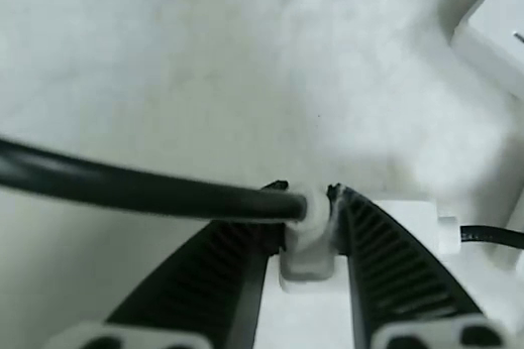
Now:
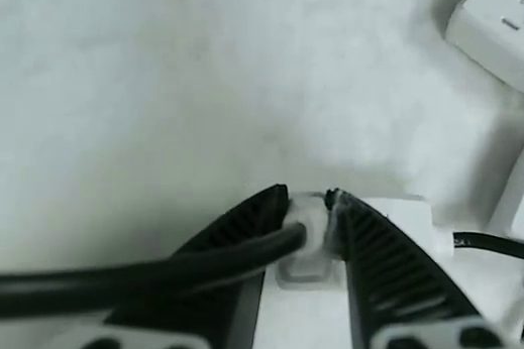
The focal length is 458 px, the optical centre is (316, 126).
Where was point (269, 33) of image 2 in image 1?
[259, 56]
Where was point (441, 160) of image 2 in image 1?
[447, 186]
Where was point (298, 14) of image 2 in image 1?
[290, 32]
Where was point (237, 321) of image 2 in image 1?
on the gripper
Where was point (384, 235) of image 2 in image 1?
on the gripper
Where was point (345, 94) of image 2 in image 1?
[344, 119]
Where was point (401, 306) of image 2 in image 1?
on the gripper
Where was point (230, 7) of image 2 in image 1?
[216, 29]
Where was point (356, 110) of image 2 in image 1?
[357, 137]
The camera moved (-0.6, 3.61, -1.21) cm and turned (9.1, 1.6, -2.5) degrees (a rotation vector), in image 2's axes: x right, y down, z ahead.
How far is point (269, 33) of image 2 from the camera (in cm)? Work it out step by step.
In image 1: (259, 56)
Lens distortion: small
Without the rotation = (259, 56) rotated by (-9.1, -1.6, 2.5) degrees = (248, 126)
Disparity in y = 126 - 33 = 93 px
Pixels from centre = 126 - 126 = 0 px
Depth = (focal length * move down - pixels from centre * move ahead) / disparity = (458 * 3.61 - 0 * (-1.21)) / 93 = (1653.38 - 0) / 93 = 1653.38 / 93 = 17.8 cm
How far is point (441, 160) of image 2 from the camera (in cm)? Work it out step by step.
In image 1: (447, 186)
Lens distortion: small
Without the rotation = (447, 186) rotated by (-9.1, -1.6, 2.5) degrees = (433, 267)
Disparity in y = 267 - 160 = 107 px
Pixels from centre = 267 - 126 = 141 px
Depth = (focal length * move down - pixels from centre * move ahead) / disparity = (458 * 3.61 - 141 * (-1.21)) / 107 = (1653.38 - (-170.61)) / 107 = 1823.99 / 107 = 17.0 cm
